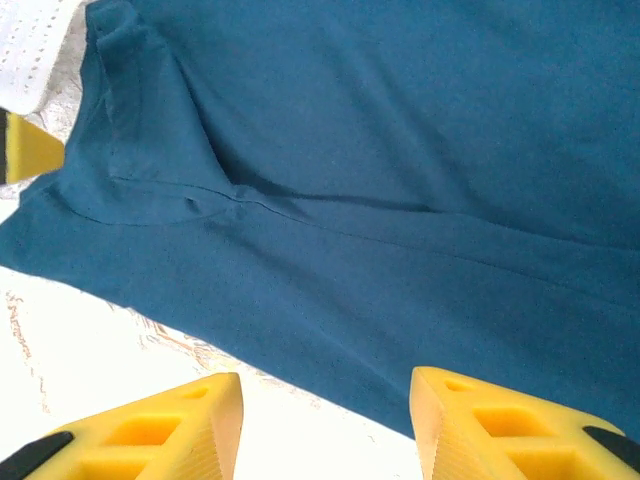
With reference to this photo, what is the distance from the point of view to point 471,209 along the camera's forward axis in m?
0.19

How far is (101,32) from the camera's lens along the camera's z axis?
0.32 m

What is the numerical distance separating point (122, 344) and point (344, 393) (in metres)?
0.16

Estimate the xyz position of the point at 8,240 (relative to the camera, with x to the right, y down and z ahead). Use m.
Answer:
(-0.250, 0.000, 0.309)

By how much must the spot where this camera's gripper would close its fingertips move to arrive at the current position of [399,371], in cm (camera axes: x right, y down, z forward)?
(3.7, 2.8, 9.4)

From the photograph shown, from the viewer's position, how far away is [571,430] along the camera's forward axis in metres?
0.06

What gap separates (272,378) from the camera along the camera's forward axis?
215mm

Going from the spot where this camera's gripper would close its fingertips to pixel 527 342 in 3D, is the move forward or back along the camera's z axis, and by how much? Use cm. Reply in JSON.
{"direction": "forward", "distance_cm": 7.2}

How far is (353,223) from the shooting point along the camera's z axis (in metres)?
0.21

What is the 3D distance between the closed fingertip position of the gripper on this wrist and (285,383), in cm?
12.7

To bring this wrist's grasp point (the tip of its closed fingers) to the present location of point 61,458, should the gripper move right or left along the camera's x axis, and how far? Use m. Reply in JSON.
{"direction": "left", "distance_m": 0.040}

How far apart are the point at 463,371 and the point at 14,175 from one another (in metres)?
0.23

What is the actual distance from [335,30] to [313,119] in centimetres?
6.4

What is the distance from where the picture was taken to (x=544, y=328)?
0.540 feet

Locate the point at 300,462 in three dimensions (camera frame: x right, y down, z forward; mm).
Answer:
(-11, 113, 198)

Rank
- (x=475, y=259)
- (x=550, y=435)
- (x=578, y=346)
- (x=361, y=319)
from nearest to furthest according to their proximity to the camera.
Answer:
(x=550, y=435) → (x=578, y=346) → (x=475, y=259) → (x=361, y=319)

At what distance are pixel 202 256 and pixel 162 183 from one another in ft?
0.20

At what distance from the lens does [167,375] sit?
0.799 ft

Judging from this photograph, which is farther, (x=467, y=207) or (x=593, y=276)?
(x=467, y=207)

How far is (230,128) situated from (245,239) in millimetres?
86

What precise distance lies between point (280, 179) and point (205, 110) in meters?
0.09

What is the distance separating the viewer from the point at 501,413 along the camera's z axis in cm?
7.1

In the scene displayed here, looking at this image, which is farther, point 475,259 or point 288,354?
point 288,354

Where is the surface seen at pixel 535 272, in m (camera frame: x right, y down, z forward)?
(0.095, 0.014, 0.171)

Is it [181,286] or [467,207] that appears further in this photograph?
[181,286]

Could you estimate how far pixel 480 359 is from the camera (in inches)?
6.80

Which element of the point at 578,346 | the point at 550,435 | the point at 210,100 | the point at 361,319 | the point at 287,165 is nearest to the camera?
the point at 550,435
